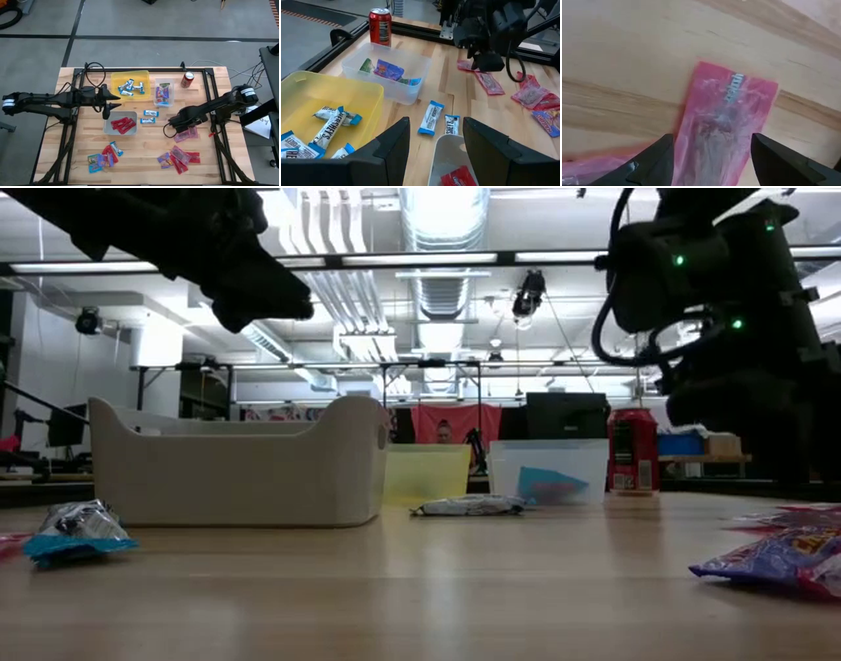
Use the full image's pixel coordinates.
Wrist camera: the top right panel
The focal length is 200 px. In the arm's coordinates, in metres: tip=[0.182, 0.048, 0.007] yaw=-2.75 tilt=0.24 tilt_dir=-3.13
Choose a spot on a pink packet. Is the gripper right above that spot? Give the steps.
Pink packet: pixel (718, 148)
Going straight down, the gripper lands at: (708, 125)
Gap right in the image ~ 0.007 m
Gap up in the image ~ -0.018 m
Image right, in the arm's axes = (cos(yaw), sin(yaw)) = (cos(-2.75), sin(-2.75)) = (-0.924, -0.382)
Image up, in the arm's axes = (-sin(yaw), cos(yaw)) = (0.382, -0.924)
Move = gap right * image right + gap up * image up = 0.007 * (-0.924, -0.382) + (-0.018) * (0.382, -0.924) = (-0.013, 0.014) m
Goal = tip + move = (0.182, 0.048) + (-0.013, 0.014) = (0.169, 0.062) m
Length of the move = sqrt((-0.013)**2 + 0.014**2) = 0.019 m
Lined up (within 0.02 m)? 0.019 < 0.02, so yes
